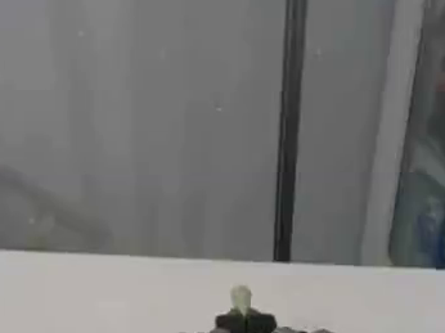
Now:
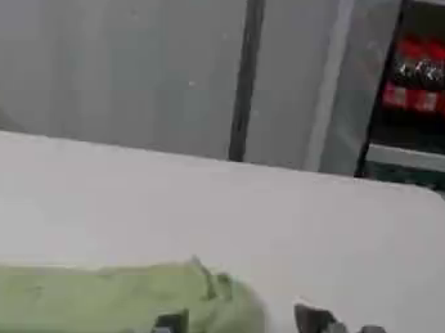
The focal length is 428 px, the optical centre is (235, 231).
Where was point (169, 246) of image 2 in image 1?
out of view
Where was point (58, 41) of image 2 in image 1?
[74, 91]
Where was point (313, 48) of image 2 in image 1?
[368, 63]
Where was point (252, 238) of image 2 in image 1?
out of view
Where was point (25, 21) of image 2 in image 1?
[37, 73]
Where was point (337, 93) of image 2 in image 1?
[412, 114]
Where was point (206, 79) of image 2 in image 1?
[243, 113]
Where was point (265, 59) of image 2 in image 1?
[311, 83]
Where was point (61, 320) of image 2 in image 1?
out of view
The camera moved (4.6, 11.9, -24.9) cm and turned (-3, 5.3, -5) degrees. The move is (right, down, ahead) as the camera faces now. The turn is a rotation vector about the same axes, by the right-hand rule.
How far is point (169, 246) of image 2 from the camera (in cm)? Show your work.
Match in image 1: out of view, so can't triangulate
Depth by eye ~ 41.2 cm
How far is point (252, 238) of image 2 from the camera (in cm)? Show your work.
Match in image 1: out of view, so can't triangulate
Depth by eye ~ 44.6 cm
